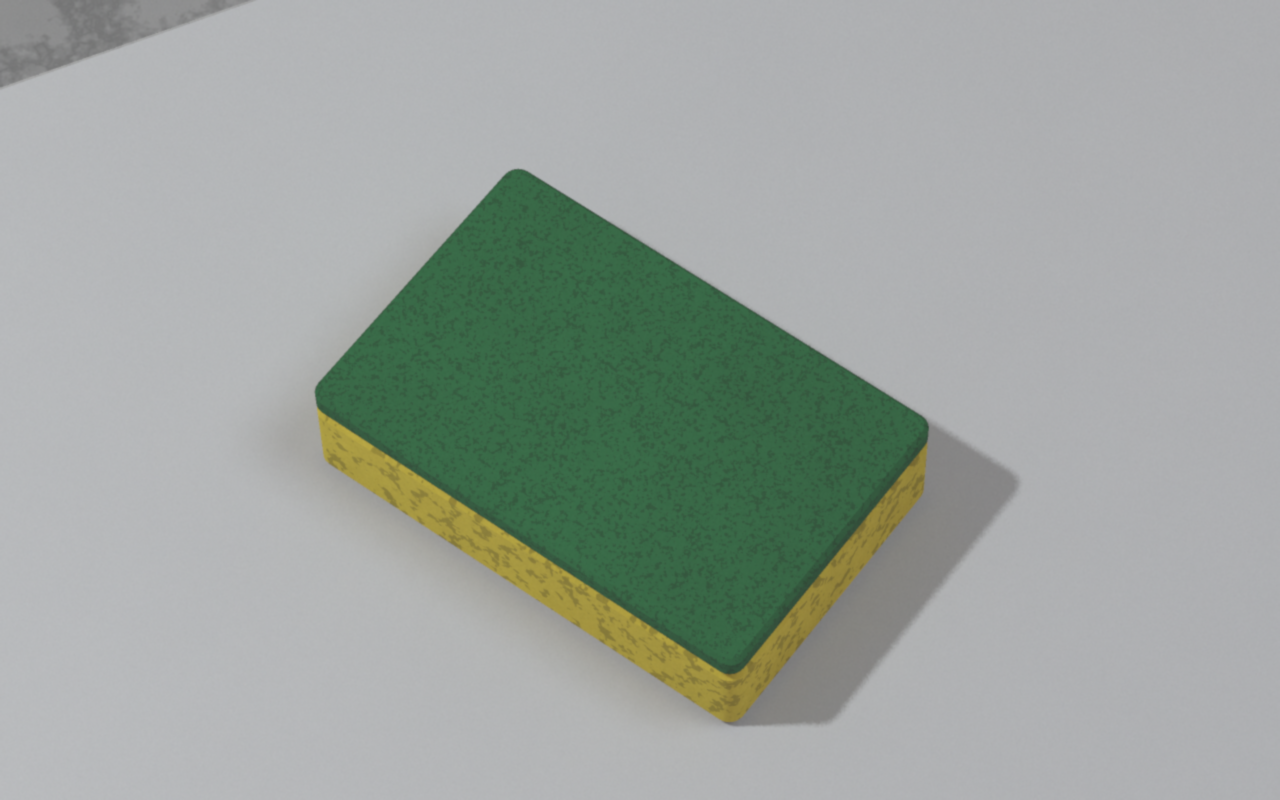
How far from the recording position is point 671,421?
0.993 meters

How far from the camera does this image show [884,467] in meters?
0.987

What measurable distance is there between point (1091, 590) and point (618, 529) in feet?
0.342

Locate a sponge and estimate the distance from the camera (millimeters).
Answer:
[623,442], 990 millimeters

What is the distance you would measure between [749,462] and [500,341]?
6.0 centimetres

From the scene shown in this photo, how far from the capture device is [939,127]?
106.4 centimetres

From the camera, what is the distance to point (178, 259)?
104.9 cm

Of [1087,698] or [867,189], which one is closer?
[1087,698]

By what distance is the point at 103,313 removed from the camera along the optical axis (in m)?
1.042

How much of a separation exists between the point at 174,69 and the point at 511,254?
0.108 m

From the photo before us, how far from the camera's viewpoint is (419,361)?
100.1 cm

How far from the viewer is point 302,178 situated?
3.475ft

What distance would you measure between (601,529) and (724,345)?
0.051m

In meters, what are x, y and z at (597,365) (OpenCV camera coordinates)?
(-0.009, -0.007, 1.000)

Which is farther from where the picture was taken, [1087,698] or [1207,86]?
[1207,86]

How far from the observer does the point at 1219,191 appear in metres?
1.055

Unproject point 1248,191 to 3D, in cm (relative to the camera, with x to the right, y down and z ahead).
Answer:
(13.6, -4.7, 105.5)
